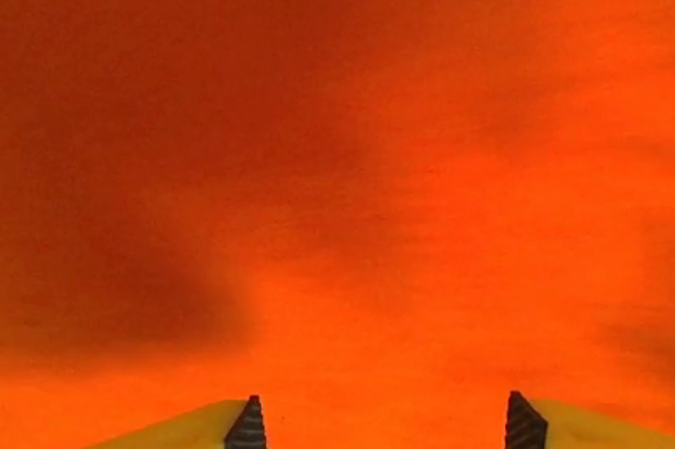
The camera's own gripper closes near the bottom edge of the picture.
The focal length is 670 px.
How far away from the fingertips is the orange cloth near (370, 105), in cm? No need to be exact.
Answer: 5
